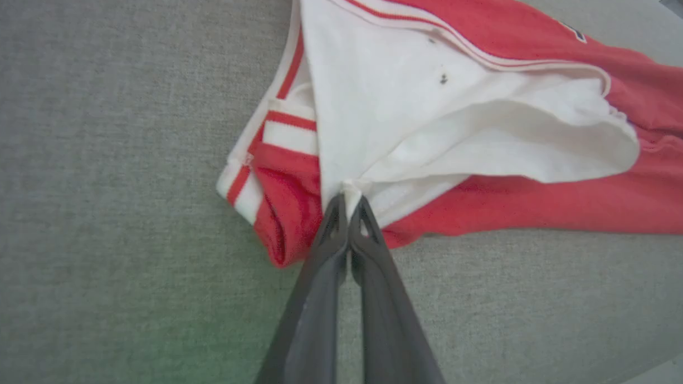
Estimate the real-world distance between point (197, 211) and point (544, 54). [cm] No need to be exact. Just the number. 22
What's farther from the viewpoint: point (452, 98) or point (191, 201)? point (452, 98)
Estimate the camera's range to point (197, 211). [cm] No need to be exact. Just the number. 10
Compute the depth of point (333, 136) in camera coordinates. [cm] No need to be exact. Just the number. 12
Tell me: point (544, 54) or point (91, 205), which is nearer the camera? point (91, 205)
